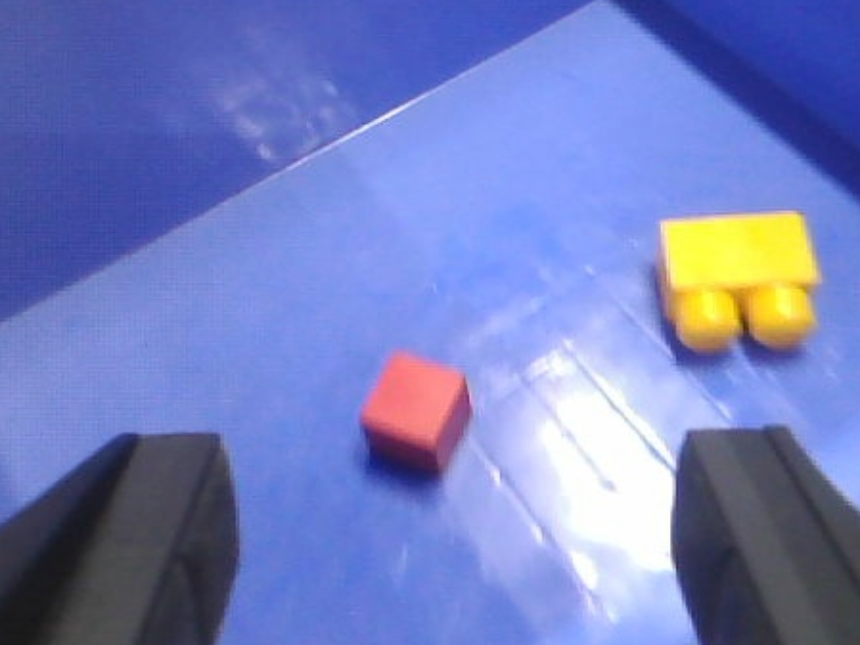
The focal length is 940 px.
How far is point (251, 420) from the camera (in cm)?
42.5
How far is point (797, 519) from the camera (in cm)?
9.5
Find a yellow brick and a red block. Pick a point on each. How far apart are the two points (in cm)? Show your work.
Yellow brick: pixel (738, 272), depth ≈ 40.1 cm
Red block: pixel (416, 410), depth ≈ 38.2 cm
Gap in the image plane ≈ 14.7 cm
Depth gap = 40.1 − 38.2 = 1.9 cm
Total distance = √(gap in the image plane² + depth gap²) = √(14.7² + 1.9²) = 14.8 cm
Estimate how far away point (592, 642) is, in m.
0.21
